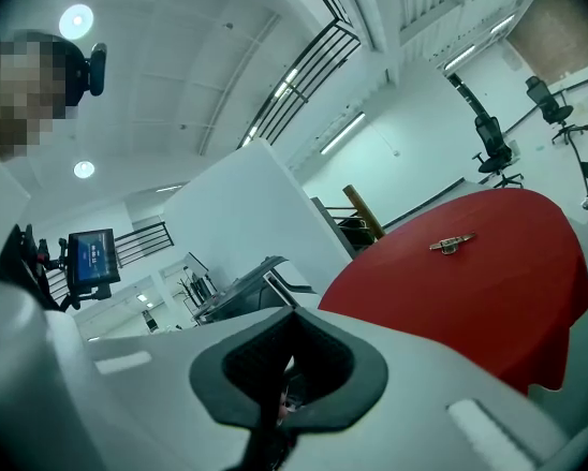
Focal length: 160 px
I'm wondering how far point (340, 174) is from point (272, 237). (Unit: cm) around 303 centimeters
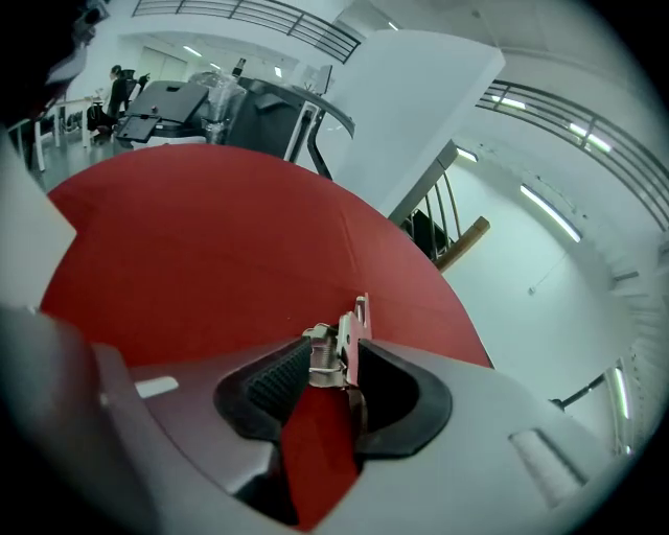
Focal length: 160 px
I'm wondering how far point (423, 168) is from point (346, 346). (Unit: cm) around 99 centimeters
